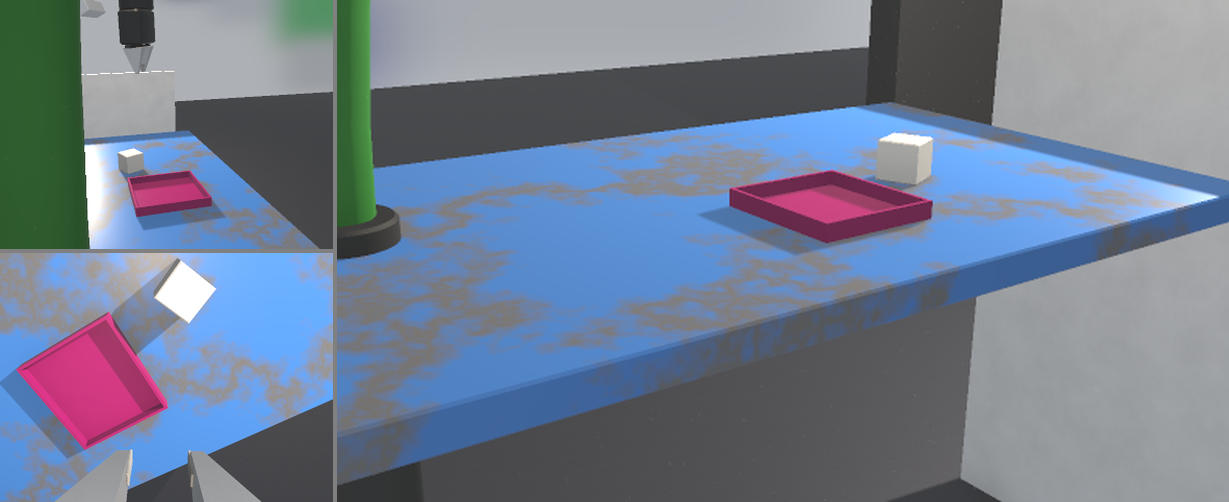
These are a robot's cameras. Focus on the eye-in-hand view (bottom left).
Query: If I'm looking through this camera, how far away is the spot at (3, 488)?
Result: approx. 0.427 metres
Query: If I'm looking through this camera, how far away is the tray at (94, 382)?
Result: approx. 0.361 metres
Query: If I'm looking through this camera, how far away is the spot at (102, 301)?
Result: approx. 0.324 metres
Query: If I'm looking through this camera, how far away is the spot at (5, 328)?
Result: approx. 0.330 metres
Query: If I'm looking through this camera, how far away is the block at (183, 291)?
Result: approx. 0.284 metres
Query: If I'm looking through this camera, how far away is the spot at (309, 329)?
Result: approx. 0.351 metres
